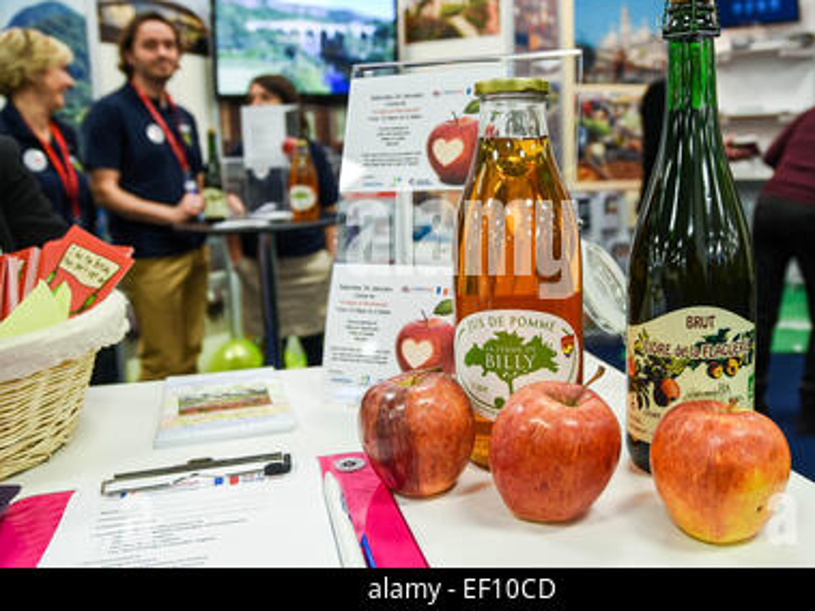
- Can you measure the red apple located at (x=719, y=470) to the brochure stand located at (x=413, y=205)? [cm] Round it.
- They're about 34 centimeters apart.
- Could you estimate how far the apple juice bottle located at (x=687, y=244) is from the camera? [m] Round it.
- It's 0.61 meters away.
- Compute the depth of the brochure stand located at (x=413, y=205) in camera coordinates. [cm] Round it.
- Roughly 73 centimeters from the viewpoint.
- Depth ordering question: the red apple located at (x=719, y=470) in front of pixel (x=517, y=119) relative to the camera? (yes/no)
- Yes
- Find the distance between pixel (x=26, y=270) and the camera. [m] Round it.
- About 0.64 meters from the camera.
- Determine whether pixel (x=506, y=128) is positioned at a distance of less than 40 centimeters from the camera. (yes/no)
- No
